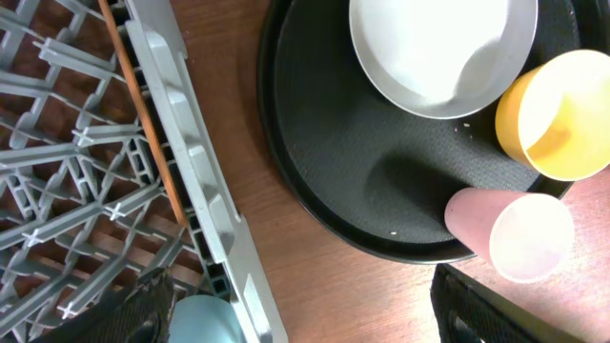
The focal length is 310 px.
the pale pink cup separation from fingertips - 24.0 cm
